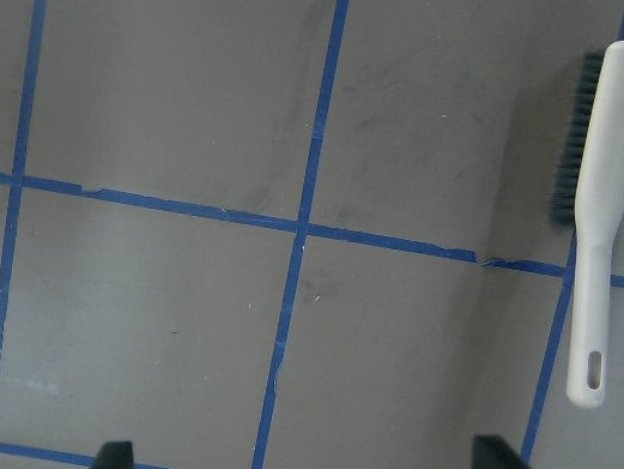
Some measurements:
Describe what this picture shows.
A white-handled brush with dark bristles lies on its side on a grey surface marked with a grid of blue lines, with dark gripper tips just visible at the bottom edge.
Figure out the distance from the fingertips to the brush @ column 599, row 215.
36.4 cm away.
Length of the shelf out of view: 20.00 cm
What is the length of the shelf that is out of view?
20.00 cm
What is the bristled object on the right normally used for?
It is normally used for scrubbing or sweeping dirt off surfaces.
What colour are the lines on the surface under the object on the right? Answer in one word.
Blue
